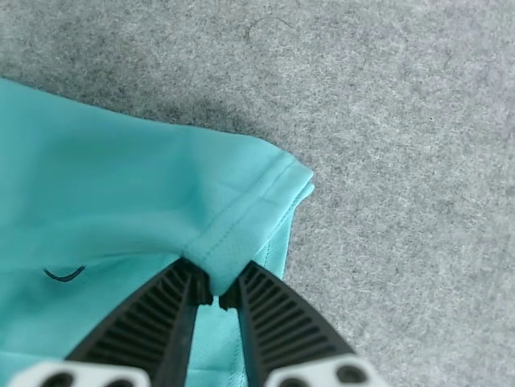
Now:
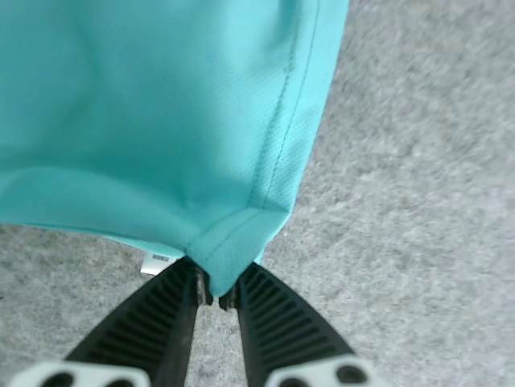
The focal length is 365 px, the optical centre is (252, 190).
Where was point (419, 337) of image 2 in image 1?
out of view
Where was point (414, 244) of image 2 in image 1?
out of view
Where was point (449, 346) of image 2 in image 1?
out of view
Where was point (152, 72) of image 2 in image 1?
hidden
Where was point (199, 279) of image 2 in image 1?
on the gripper
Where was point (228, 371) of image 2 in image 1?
out of view
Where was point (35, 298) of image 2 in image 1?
out of view
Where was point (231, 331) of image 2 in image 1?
out of view
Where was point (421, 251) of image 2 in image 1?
out of view
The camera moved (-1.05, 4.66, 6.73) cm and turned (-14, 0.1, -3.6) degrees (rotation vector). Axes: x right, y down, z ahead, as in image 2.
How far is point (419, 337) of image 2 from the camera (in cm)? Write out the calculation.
In image 1: out of view, so can't triangulate
Depth ≈ 19.2 cm
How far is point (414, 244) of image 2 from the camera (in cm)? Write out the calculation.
In image 1: out of view, so can't triangulate
Depth ≈ 18.5 cm
